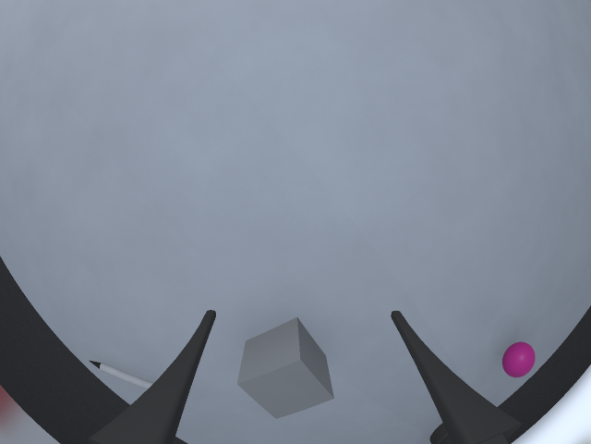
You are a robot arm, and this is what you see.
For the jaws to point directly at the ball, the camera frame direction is down.
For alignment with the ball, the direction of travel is right.
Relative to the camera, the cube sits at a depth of one hundred thirty-eight millimetres.
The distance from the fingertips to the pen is two hundred five millimetres.
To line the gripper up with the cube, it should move ten millimetres to the left and forty-two millimetres down.
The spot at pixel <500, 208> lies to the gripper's right.
